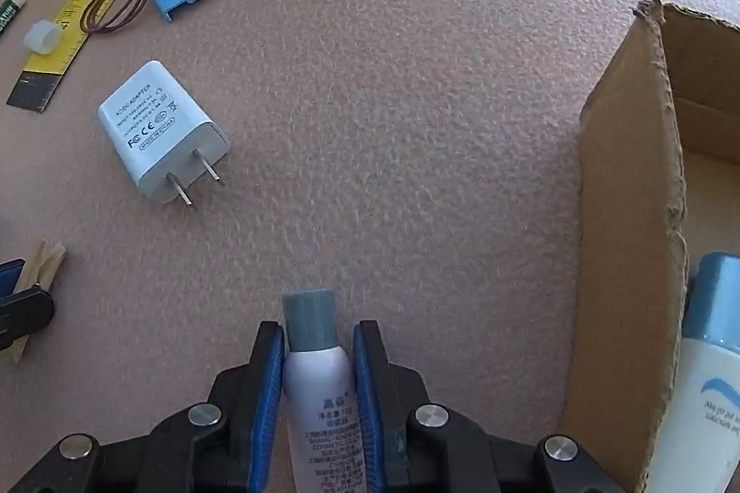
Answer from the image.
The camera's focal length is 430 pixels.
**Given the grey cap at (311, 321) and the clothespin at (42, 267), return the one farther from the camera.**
the clothespin

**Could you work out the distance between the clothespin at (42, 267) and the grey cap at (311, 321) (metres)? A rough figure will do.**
0.13 metres

